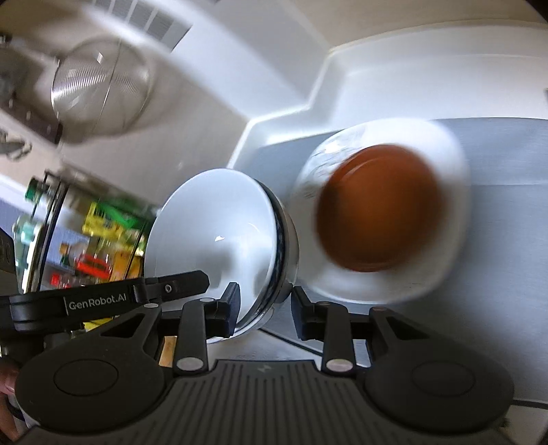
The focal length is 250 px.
Say which is more distant from the camera: the spot at x=386, y=390 or the spot at x=121, y=300. the spot at x=121, y=300
From where this photo was taken, how far away is the spot at x=249, y=67? approximately 31.7 centimetres
i need the depth for the spot at x=170, y=286 approximately 17.2 centimetres
What's the length of the vector from the spot at x=386, y=390 to the spot at x=70, y=123? approximately 41.0 centimetres
So how far away from us is the spot at x=216, y=124 in this picture? approximately 43.0 centimetres
